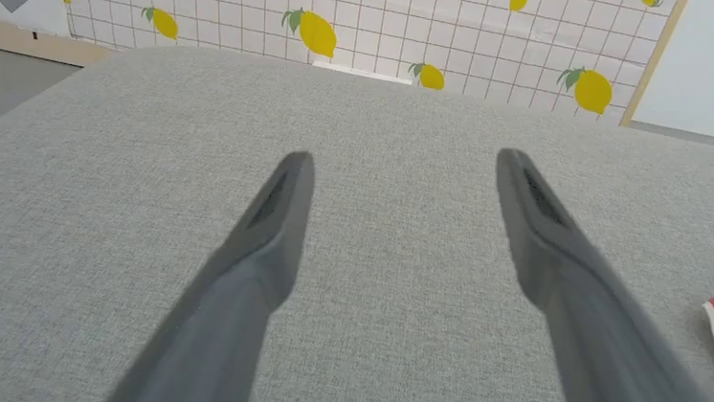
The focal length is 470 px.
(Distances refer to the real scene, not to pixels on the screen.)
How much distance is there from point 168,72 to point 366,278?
298 millimetres

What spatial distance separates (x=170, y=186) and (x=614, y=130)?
1.341ft

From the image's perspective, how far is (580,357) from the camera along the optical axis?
0.067 metres

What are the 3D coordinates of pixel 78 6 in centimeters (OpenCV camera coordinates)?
(-63.0, -43.8, 102.4)

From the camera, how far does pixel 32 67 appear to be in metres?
1.125

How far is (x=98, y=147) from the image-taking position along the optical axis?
1.079 ft

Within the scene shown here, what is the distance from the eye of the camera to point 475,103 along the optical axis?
44.6 centimetres

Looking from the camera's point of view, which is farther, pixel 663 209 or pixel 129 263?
pixel 663 209

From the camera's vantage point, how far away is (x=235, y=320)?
75mm

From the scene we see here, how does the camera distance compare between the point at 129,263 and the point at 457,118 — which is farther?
the point at 457,118

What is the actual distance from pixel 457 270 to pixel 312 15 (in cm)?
80.8

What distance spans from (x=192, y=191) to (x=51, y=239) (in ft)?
0.252

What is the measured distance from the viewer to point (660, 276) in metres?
0.278

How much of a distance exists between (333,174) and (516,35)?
28.77 inches

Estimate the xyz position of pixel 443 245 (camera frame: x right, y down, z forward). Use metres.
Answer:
(0.051, 0.026, 0.279)

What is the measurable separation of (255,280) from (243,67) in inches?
16.36

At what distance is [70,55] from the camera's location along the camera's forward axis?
1115 millimetres

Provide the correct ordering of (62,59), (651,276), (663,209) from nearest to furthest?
(651,276) → (663,209) → (62,59)

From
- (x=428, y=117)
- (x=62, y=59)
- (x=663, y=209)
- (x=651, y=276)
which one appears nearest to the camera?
(x=651, y=276)

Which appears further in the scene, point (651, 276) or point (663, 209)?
point (663, 209)

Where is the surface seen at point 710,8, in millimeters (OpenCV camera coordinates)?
(784, -421, 922)

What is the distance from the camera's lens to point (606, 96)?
93.2cm

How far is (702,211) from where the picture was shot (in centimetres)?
33.7
